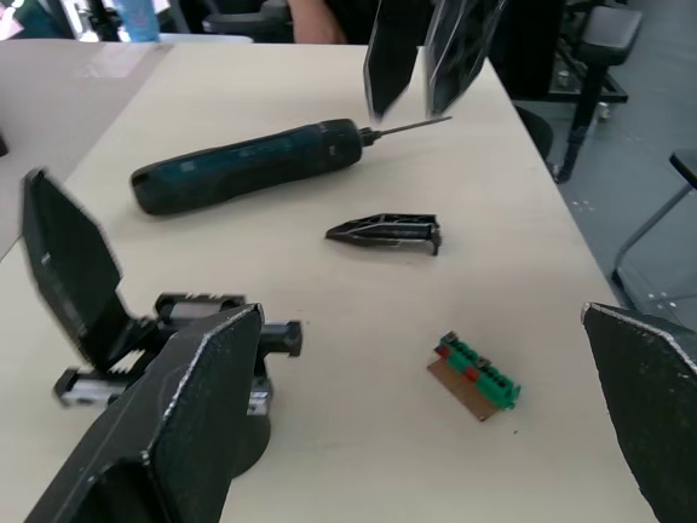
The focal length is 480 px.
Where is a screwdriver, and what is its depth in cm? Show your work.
Location: (202, 178)
Opposite edges: (286, 130), (298, 180)
Size in pixels = sqrt((298 - 286)^2 + (180 - 130)^2) = 51 px
Physical size: about 3.7 cm
Depth = focal length * physical size / size in pixels = 480 * 3.7 / 51 = 34.8 cm
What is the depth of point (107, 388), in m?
0.167
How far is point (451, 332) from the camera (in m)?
0.245
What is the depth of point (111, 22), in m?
1.001
